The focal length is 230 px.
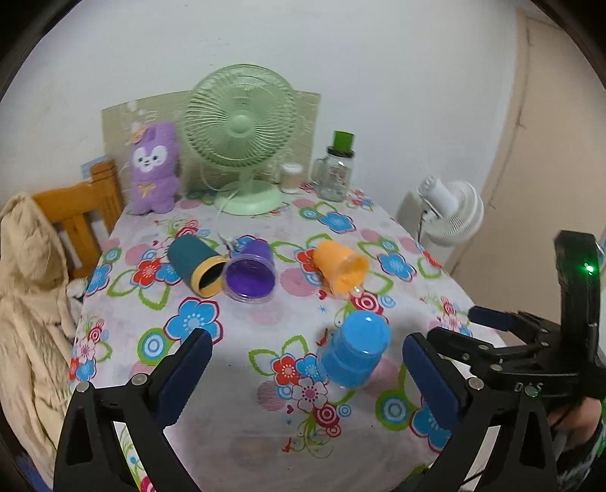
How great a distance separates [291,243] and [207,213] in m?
0.220

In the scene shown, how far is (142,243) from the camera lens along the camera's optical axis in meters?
0.392

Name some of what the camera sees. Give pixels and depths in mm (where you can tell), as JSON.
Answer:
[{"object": "green fan", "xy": [240, 133], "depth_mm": 345}, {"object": "dark teal cup", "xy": [194, 265], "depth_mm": 297}, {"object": "blue cup", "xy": [354, 350], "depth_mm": 205}, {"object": "glass jar", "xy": [335, 172]}]

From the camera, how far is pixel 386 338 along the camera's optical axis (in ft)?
0.706

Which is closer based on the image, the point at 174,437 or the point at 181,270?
the point at 174,437

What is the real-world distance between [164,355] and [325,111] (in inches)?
26.95

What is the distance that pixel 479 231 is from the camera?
1.070 meters

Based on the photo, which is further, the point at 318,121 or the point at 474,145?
the point at 474,145

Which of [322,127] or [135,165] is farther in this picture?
[322,127]

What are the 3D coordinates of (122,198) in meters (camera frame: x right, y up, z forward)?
(-0.509, 0.183, 0.483)

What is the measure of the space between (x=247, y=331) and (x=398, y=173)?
80.2 cm

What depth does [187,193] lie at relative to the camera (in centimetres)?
56.4

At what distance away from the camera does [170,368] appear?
0.073 metres

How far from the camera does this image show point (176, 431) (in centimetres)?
17.6

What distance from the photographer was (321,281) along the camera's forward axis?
1.248 feet

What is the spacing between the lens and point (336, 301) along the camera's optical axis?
0.353 meters

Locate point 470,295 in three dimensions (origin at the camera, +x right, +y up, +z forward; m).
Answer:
(1.027, -0.195, 1.182)

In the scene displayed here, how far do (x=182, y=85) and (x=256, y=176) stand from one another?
0.348 metres
